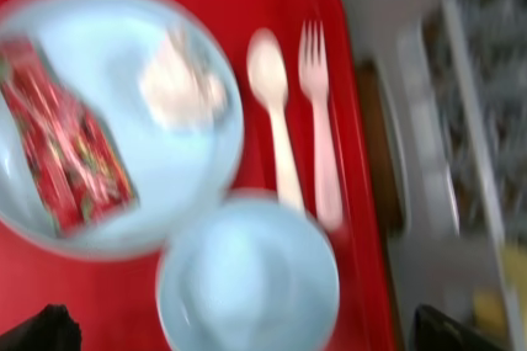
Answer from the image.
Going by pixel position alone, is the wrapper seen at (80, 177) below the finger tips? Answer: no
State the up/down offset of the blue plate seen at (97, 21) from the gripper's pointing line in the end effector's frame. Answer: 5.2 centimeters up
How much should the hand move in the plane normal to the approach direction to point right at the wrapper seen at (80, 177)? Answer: 11.0 centimeters to the left; 4.2 centimeters down
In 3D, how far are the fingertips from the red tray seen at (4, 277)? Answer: 22.8 centimeters
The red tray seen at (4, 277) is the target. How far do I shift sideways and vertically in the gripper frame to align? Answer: 15.7 centimeters to the left; 9.6 centimeters down
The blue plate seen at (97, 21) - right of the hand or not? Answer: no
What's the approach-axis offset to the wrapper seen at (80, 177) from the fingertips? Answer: 17.2 centimeters
